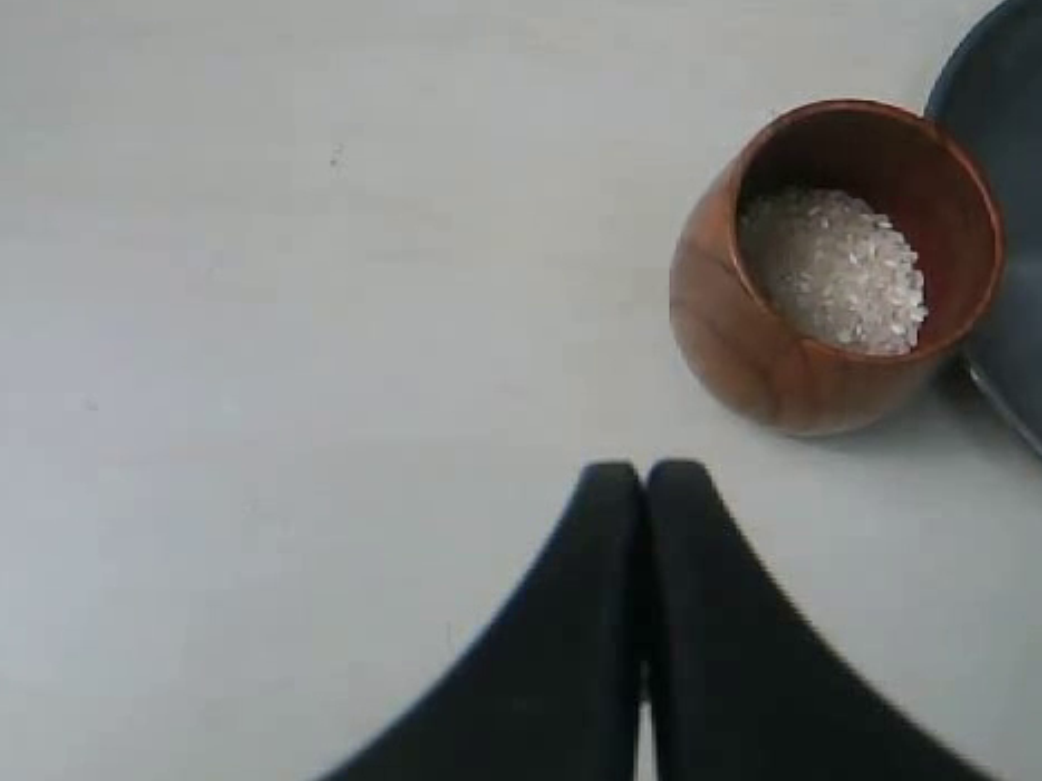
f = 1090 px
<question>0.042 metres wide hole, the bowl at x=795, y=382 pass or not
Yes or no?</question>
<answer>No.</answer>
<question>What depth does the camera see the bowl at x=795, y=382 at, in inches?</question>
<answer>10.0</answer>
